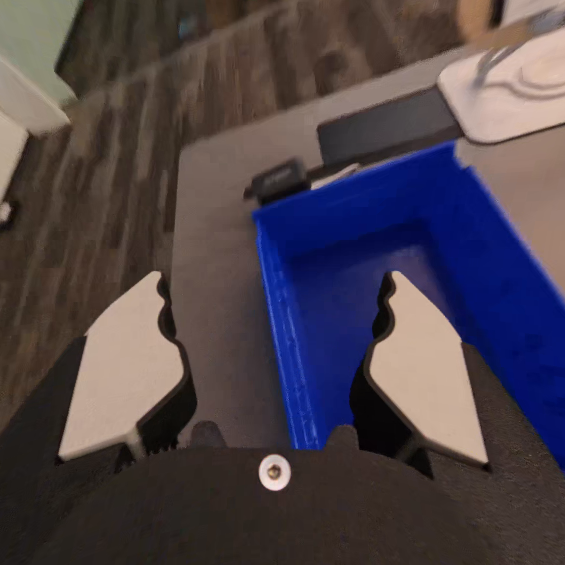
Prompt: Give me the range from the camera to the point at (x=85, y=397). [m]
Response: ~0.064m

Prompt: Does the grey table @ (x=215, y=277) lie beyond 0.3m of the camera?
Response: yes

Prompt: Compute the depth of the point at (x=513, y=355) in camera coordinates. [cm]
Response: ~24.6cm

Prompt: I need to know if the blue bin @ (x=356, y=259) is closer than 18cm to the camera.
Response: no

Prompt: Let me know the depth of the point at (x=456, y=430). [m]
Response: ~0.061m

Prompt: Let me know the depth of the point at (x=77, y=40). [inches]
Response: ~122.5in

